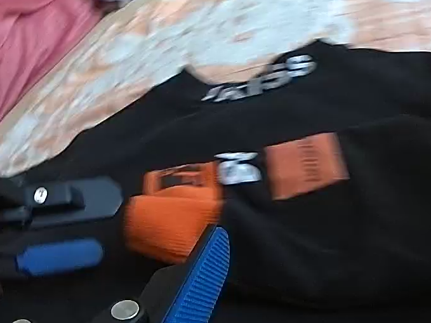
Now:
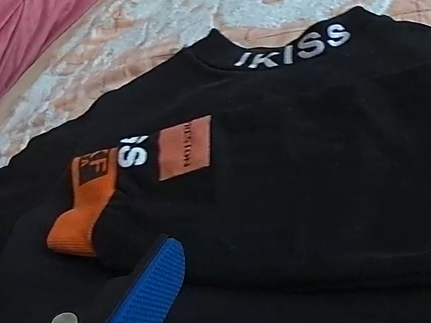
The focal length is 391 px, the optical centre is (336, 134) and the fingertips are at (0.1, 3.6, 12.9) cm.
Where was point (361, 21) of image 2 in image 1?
[323, 51]
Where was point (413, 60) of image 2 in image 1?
[375, 81]
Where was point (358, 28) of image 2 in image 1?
[321, 58]
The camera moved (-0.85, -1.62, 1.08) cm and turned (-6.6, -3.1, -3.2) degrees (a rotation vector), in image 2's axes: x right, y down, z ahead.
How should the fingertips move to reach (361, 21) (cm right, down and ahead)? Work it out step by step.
Match in image 1: (323, 51)
Lens distortion: too large to triangulate
Depth by eye: about 30.0 cm
Right of the camera: about 2.0 cm
Down from the camera: about -8.9 cm
From the fingertips = (right, down, depth) - fingertips = (2.0, -8.9, 30.0) - (0.1, 3.6, 12.9) = (1.9, -12.5, 17.1) cm
Between the fingers? no
